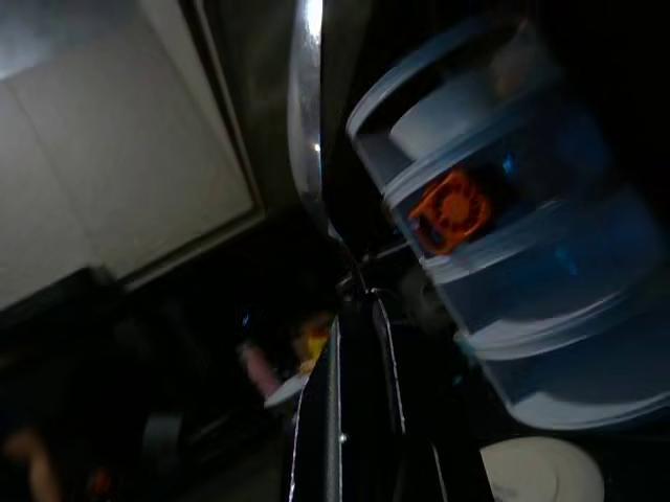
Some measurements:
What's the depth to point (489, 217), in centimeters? It's about 44.2 cm away.
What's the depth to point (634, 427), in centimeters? It's about 41.5 cm away.
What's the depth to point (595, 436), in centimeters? It's about 43.5 cm away.
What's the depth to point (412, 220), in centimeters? It's about 48.4 cm away.
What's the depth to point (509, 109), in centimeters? It's about 43.1 cm away.
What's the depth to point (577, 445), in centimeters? It's about 43.8 cm away.
